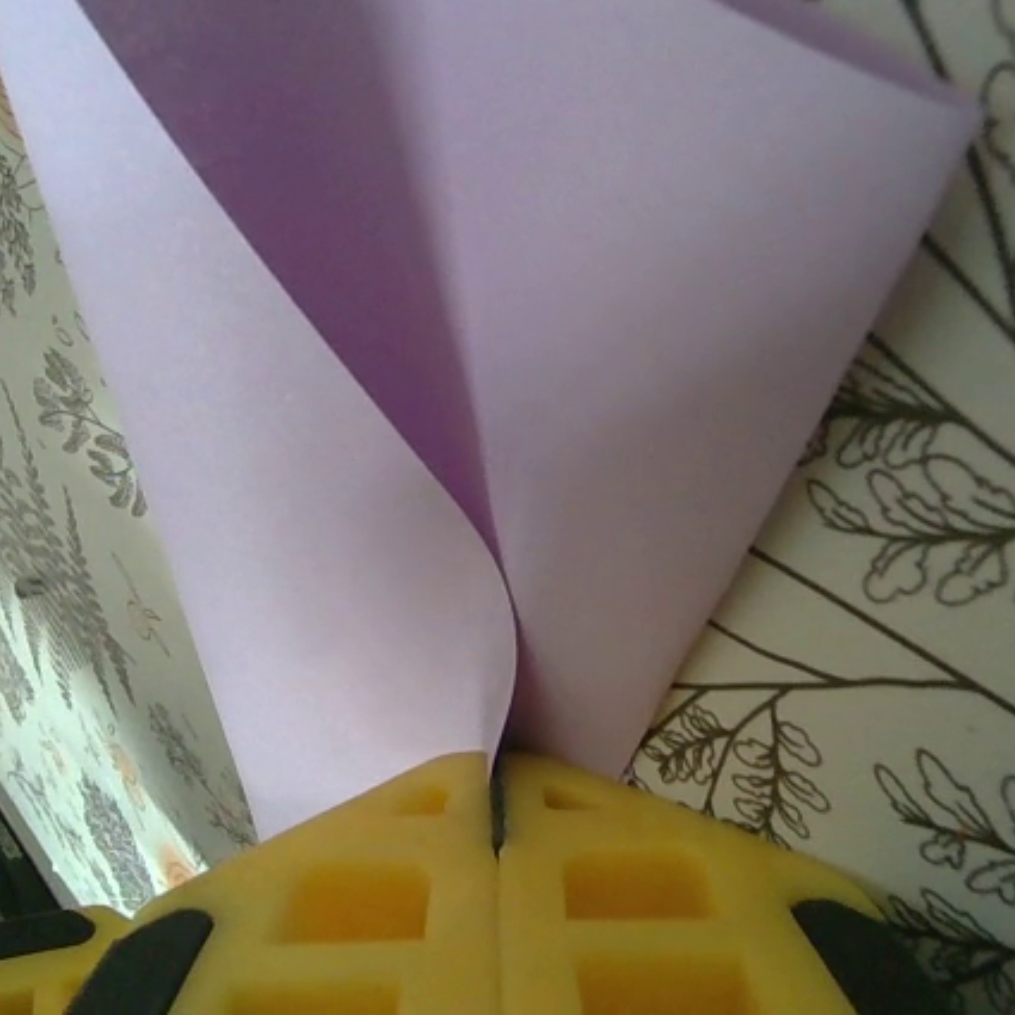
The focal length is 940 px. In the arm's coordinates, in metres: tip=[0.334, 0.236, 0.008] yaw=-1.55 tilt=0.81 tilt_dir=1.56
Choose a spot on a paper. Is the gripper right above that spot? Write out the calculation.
Paper: pixel (586, 285)
Where the gripper would land: (514, 786)
Gap right in the image ~ 0.011 m
Gap up in the image ~ 0.055 m
Image right, in the arm's axes = (cos(yaw), sin(yaw)) = (cos(-1.55), sin(-1.55)) = (0.021, -1.000)
Image up, in the arm's axes = (-sin(yaw), cos(yaw)) = (1.000, 0.021)
Move = gap right * image right + gap up * image up = 0.011 * (0.021, -1.000) + 0.055 * (1.000, 0.021) = (0.055, -0.010) m
New position = tip + move = (0.334, 0.236) + (0.055, -0.010) = (0.389, 0.226) m
Length of the move = sqrt(0.055**2 + (-0.010)**2) = 0.056 m
Lined up (within 0.02 m)? 0.056 >= 0.02, so no
